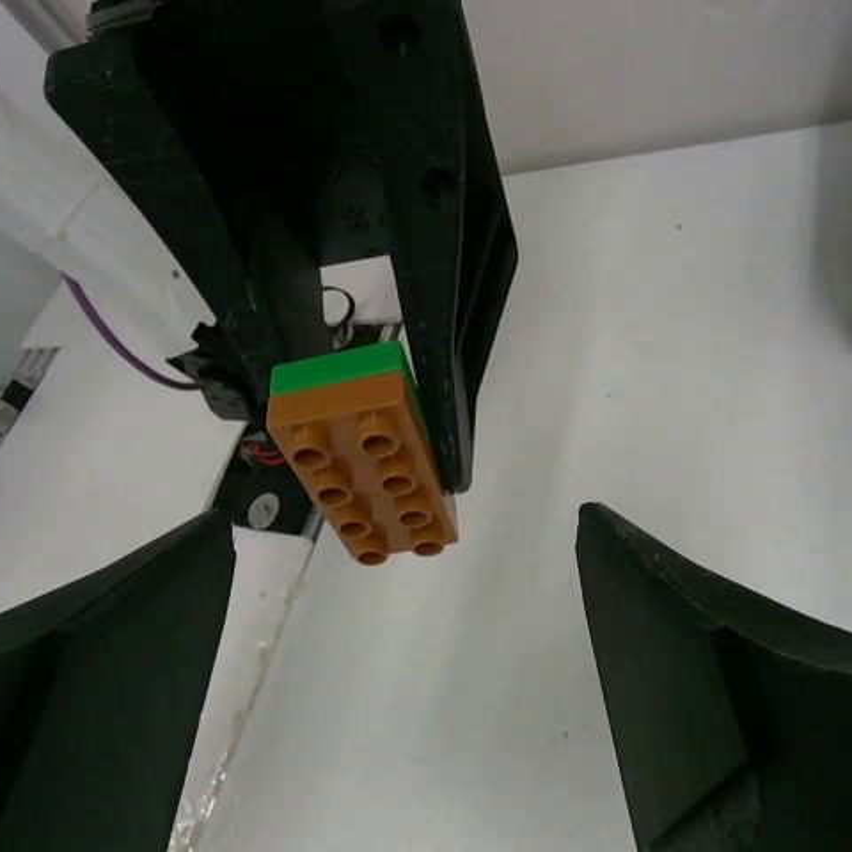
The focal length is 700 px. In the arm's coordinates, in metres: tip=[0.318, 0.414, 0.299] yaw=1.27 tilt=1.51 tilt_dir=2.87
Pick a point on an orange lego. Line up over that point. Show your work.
Orange lego: pixel (348, 435)
Spot straight below the gripper: (635, 760)
Error right in the image ≈ -0.011 m
Error up in the image ≈ 0.021 m
Image right, in the arm's axes = (cos(yaw), sin(yaw)) = (cos(1.27), sin(1.27)) = (0.296, 0.955)
Image up, in the arm's axes = (-sin(yaw), cos(yaw)) = (-0.955, 0.296)
Move = error right * image right + error up * image up = -0.011 * (0.296, 0.955) + 0.021 * (-0.955, 0.296) = (-0.023, -0.004) m
Goal = tip + move = (0.318, 0.414) + (-0.023, -0.004) = (0.295, 0.410) m
Distance to move = sqrt((-0.023)^2 + (-0.004)^2) = 0.023 m
Lined up to begin with (within 0.02 m)? 0.023 >= 0.02, so no
